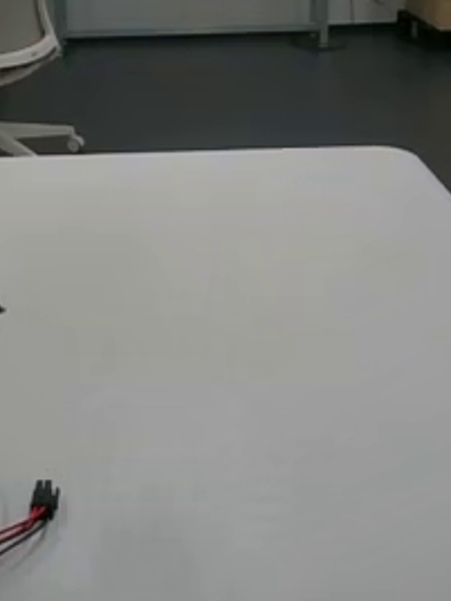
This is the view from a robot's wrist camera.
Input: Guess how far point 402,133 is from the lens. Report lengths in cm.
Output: About 383.5 centimetres from the camera.
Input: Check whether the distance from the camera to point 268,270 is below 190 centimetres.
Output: Yes
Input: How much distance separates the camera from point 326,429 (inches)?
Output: 25.5 inches.
